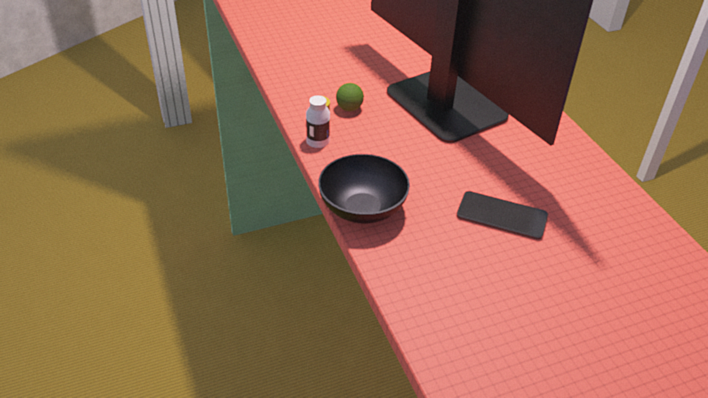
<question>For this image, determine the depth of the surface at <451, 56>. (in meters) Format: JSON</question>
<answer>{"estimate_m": 1.35}</answer>
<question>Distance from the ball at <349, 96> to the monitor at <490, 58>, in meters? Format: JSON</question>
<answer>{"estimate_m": 0.28}</answer>
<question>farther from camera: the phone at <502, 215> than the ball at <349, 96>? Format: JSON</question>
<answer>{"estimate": false}</answer>
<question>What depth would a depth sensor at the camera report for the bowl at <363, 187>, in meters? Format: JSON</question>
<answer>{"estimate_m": 1.26}</answer>
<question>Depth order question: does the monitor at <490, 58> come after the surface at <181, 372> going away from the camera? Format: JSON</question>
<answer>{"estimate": false}</answer>
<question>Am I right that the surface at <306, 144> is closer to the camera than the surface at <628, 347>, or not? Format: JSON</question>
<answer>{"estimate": false}</answer>
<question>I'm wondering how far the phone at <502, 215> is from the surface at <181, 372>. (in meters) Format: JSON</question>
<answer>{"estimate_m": 1.24}</answer>
